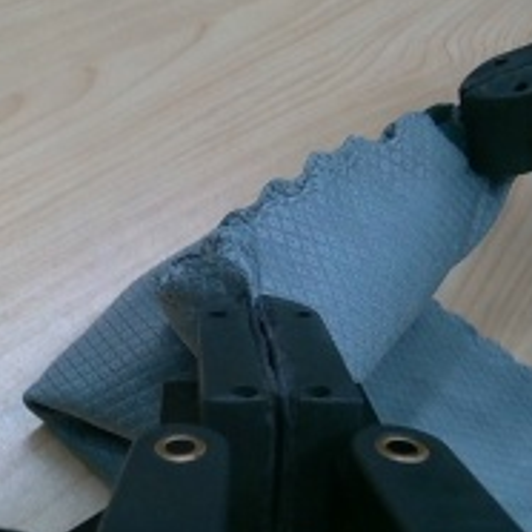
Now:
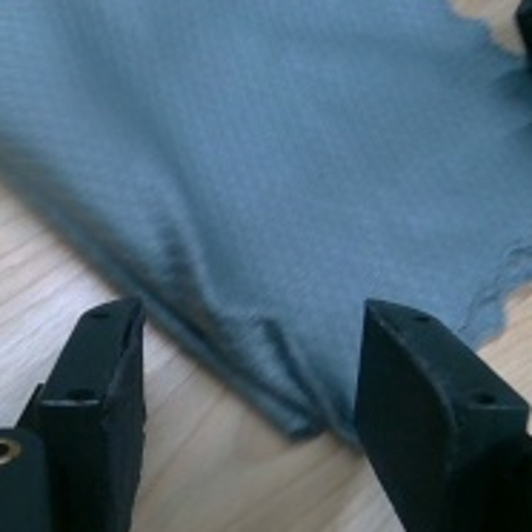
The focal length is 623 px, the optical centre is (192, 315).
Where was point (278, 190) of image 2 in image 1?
out of view
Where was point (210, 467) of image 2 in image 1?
out of view
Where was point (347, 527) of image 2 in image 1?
out of view
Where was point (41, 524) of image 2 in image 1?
on the gripper
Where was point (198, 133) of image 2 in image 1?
hidden
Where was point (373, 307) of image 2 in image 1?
on the gripper
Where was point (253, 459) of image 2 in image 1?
out of view
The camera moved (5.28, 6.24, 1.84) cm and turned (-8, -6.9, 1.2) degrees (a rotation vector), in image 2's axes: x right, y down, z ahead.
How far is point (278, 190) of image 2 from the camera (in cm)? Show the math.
Same point in image 1: out of view, so can't triangulate
Estimated depth ≈ 13.4 cm
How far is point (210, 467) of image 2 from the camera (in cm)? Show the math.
Same point in image 1: out of view, so can't triangulate
Estimated depth ≈ 10.7 cm
